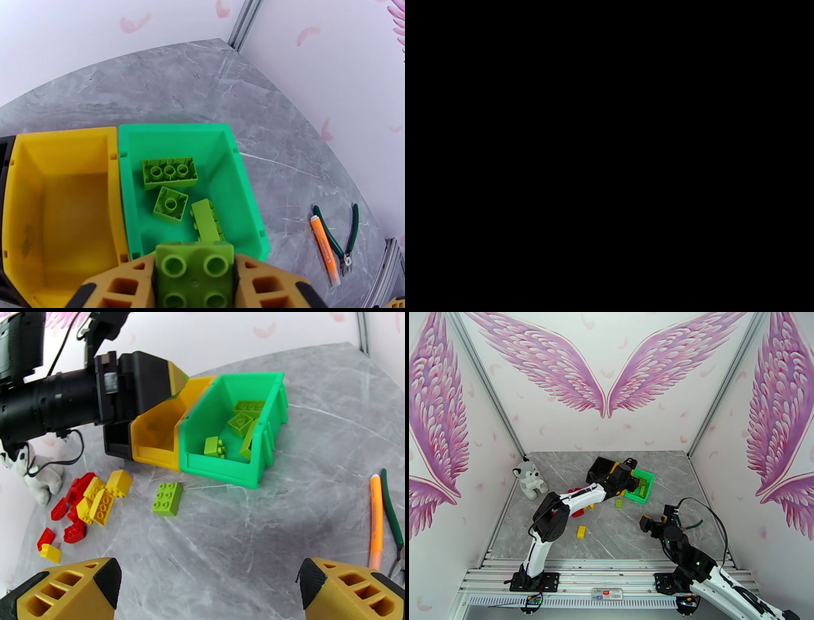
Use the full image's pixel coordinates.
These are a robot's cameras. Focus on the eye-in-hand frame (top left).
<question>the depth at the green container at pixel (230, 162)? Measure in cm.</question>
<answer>21.8</answer>
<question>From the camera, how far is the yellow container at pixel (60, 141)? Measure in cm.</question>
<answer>17.9</answer>
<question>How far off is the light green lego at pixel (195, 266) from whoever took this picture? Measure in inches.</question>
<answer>3.0</answer>
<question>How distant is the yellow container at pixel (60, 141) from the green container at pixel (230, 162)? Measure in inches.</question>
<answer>6.9</answer>
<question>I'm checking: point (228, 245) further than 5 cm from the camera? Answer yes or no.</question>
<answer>yes</answer>
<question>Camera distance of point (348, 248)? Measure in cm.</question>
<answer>27.5</answer>
